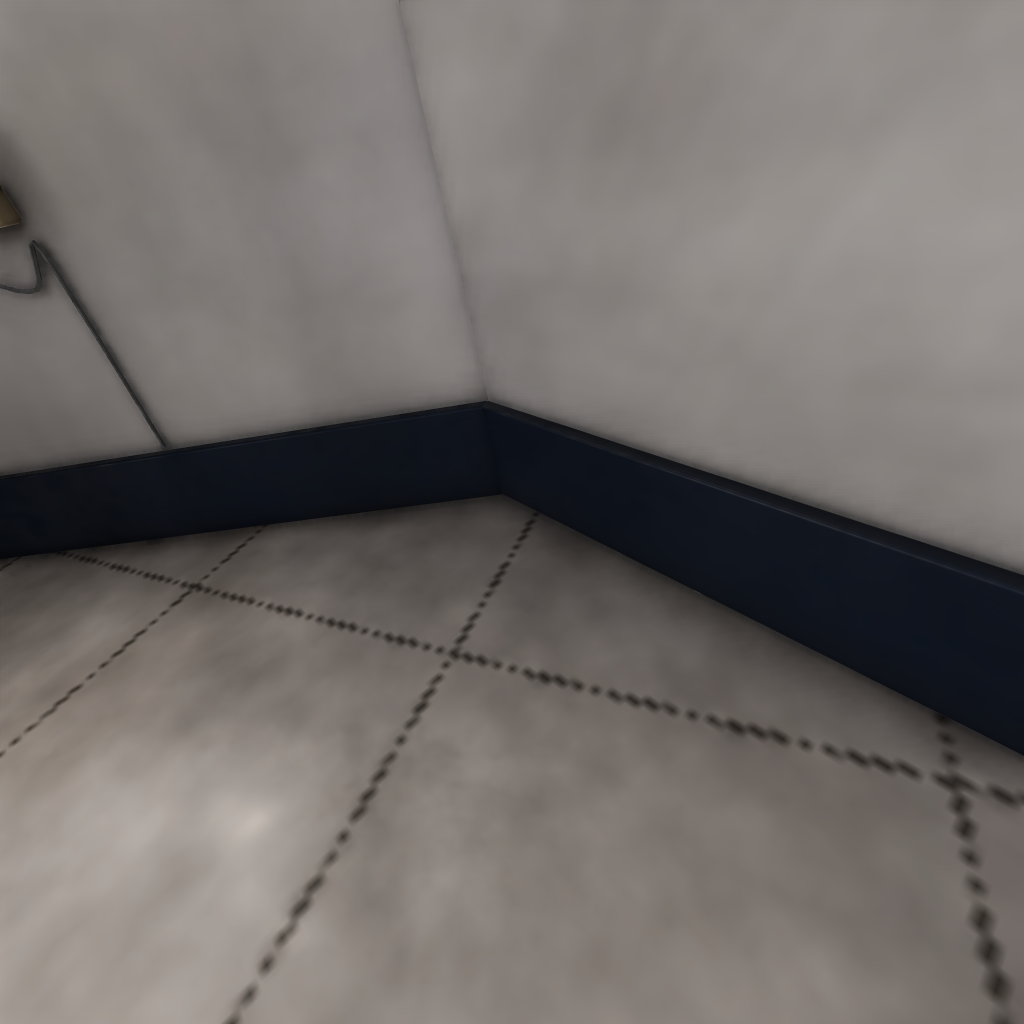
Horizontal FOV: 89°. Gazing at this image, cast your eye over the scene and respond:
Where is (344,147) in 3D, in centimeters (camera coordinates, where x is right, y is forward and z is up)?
(-13.1, 40.8, 28.5)

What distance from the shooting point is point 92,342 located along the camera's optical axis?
0.51 metres

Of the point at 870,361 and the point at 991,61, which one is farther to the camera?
the point at 870,361

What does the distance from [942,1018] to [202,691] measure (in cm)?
49.1

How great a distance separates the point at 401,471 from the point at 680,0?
43.0 centimetres

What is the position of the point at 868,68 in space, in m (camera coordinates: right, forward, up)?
(0.139, 0.204, 0.173)

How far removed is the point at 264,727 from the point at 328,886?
0.14 metres

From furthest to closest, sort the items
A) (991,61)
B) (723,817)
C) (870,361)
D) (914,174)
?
(723,817) → (870,361) → (914,174) → (991,61)

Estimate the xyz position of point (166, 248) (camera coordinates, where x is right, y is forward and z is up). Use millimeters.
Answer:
(-302, 457, 230)

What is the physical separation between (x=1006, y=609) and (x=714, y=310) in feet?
0.69

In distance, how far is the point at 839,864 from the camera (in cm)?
26.5

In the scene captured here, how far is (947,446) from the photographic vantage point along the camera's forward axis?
0.821ft

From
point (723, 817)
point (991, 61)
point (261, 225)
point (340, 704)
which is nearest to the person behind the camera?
point (991, 61)

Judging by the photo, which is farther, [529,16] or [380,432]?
[380,432]

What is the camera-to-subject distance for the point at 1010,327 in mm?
212

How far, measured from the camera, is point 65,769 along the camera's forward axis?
1.302 ft

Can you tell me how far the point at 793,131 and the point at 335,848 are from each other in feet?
1.46

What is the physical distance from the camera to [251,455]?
1.854 ft

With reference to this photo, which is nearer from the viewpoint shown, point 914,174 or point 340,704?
point 914,174

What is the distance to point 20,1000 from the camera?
282 millimetres

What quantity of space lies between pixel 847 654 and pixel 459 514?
1.216 feet

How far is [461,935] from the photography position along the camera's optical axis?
0.885 ft

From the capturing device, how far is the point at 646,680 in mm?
368
